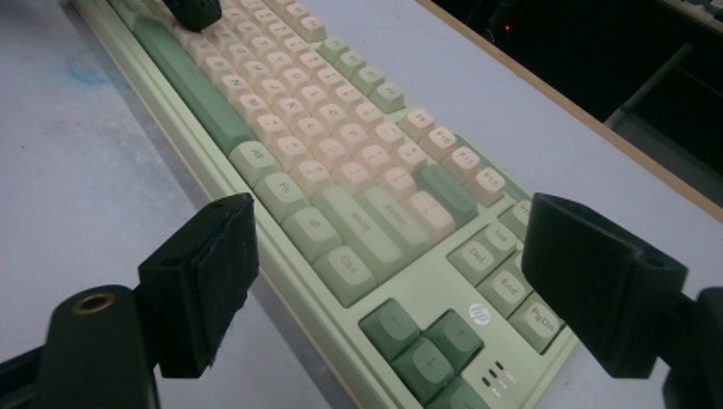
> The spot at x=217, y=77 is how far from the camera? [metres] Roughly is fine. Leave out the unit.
0.21
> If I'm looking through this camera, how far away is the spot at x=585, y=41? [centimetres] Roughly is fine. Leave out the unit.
150
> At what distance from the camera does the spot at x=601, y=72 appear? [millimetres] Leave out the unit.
1466
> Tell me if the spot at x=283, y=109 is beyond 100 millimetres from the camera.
yes
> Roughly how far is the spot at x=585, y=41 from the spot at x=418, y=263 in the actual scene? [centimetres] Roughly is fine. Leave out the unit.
175
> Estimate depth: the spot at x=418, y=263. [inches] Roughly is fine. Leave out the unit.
7
